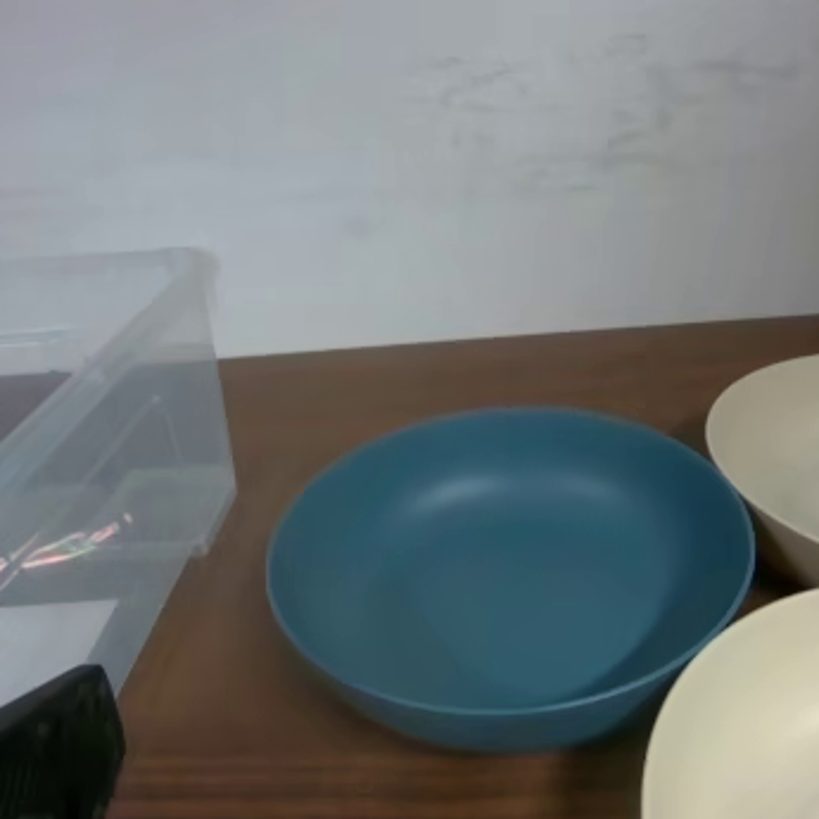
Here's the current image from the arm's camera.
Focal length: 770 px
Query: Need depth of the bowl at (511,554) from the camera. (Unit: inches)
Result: around 14.7in
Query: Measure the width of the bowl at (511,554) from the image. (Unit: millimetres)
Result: around 189mm
